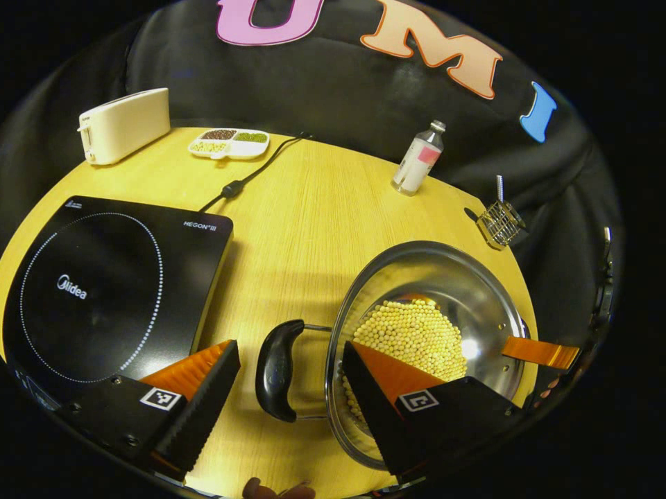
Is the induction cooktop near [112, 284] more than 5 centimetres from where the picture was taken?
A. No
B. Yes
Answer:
B
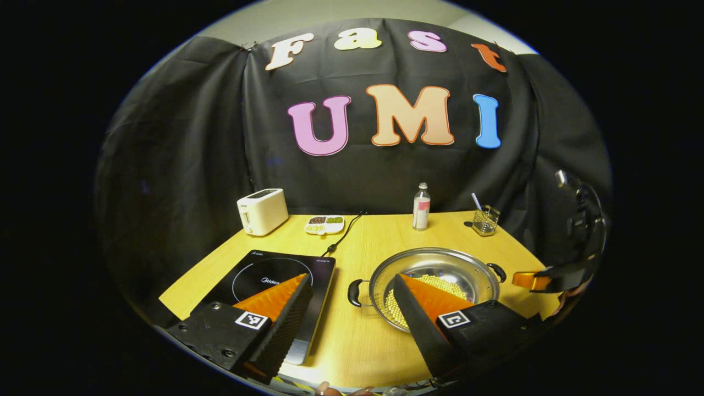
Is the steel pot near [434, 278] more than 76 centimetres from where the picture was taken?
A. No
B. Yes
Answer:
A
